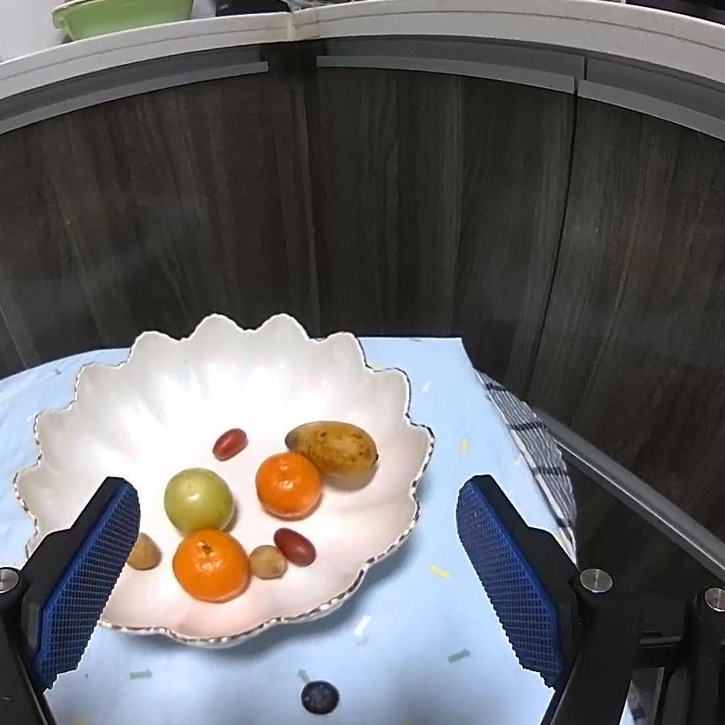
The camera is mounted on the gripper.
### A list sorted from nearest to farthest from the camera puts the dark bluish round fruit @ (318,698) before the brownish-yellow fruit @ (339,448). Is that order wrong or correct?
correct

### If the image were flipped top-to-bottom, would the dark bluish round fruit @ (318,698) lie to the right or left of the green fruit @ (197,494)?
right

### Scanning the image column by column from right to left, which do you reach first, the green fruit @ (197,494) or the dark bluish round fruit @ (318,698)?
the dark bluish round fruit

### If I tell someone to run a cable straight from the camera to one object, which needs more cable, the brownish-yellow fruit @ (339,448) or the dark bluish round fruit @ (318,698)?
the brownish-yellow fruit

